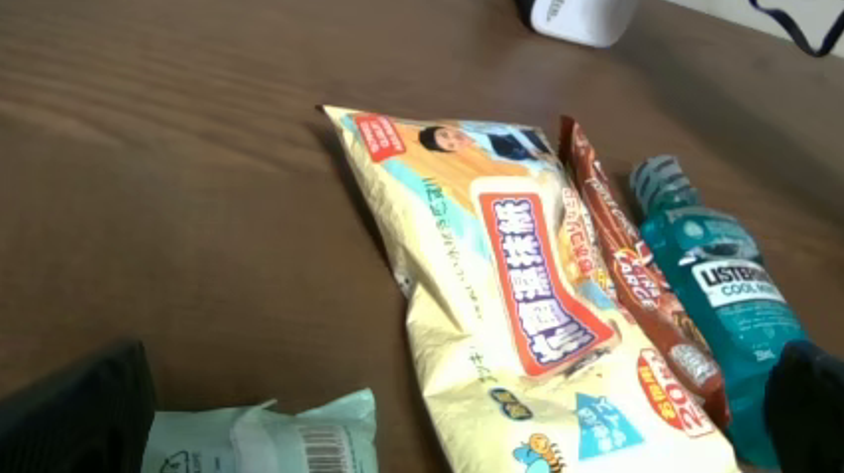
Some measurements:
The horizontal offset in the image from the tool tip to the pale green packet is 7 cm to the left.
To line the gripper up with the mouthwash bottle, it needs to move 13 cm to the right.
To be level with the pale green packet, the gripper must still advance 6 cm.
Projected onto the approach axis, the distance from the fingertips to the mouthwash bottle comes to 21 cm.
